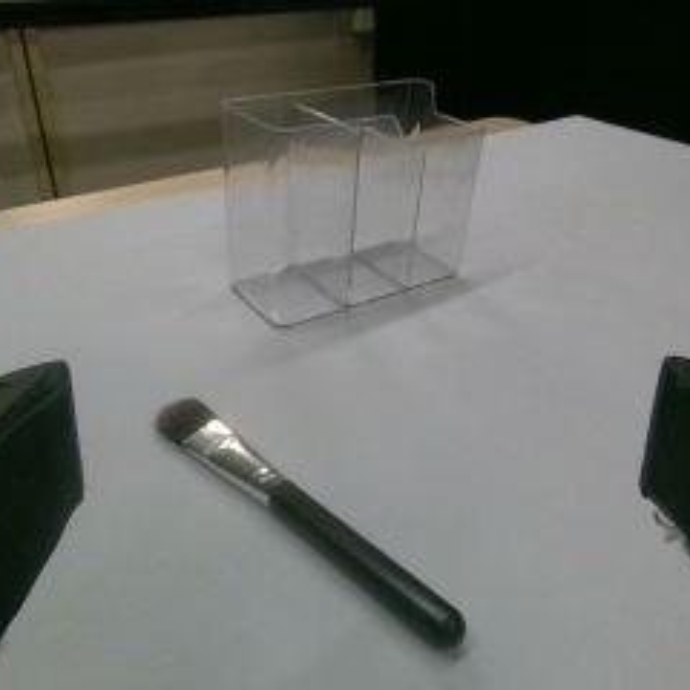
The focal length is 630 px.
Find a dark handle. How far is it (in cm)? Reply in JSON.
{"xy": [418, 608], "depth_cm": 17.9}
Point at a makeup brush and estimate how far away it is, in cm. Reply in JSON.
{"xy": [191, 424], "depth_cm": 25.0}
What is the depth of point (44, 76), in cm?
136.4
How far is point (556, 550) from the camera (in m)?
0.208
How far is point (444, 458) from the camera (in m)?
0.244
